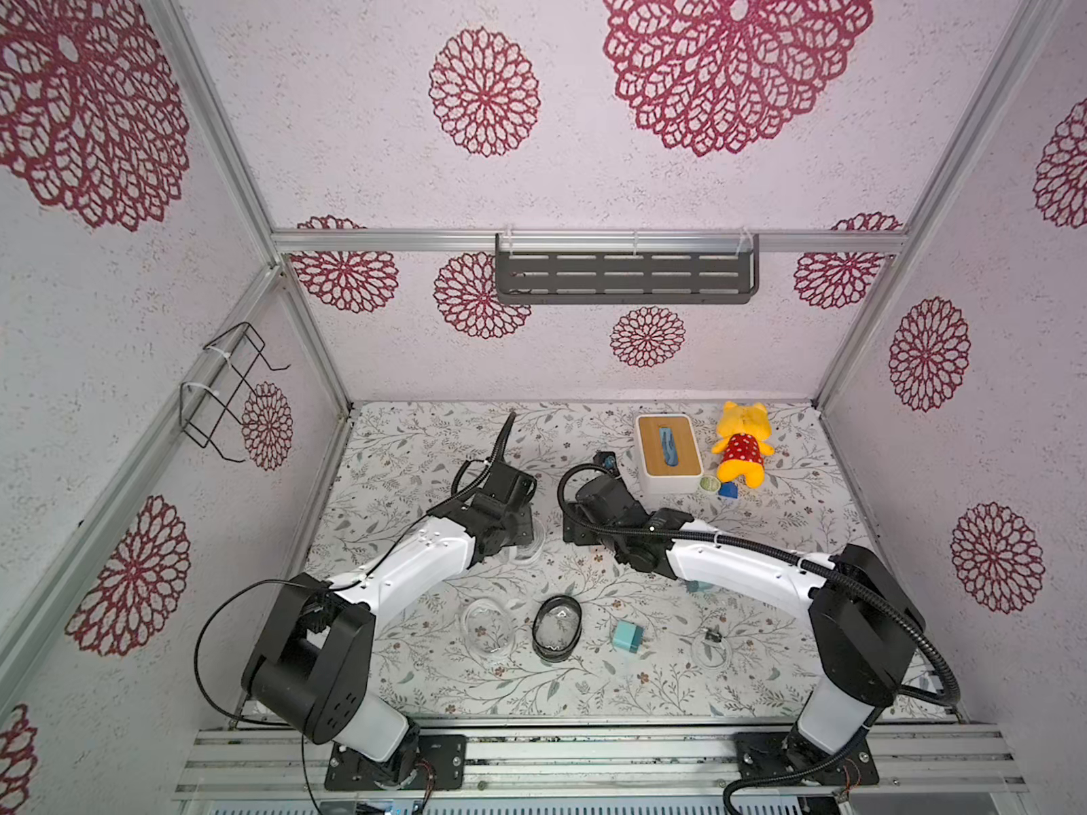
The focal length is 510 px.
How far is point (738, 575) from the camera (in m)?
0.553
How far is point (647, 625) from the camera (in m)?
0.892
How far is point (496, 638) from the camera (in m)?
0.878
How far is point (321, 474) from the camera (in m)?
1.168
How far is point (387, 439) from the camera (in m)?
1.175
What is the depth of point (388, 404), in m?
1.241
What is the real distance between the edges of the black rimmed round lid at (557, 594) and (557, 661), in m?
0.110
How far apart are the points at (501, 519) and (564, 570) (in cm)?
29.7
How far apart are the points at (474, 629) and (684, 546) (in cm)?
46.3
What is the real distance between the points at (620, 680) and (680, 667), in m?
0.103
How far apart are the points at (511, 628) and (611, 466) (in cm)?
35.2
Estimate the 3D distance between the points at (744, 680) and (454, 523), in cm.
56.4
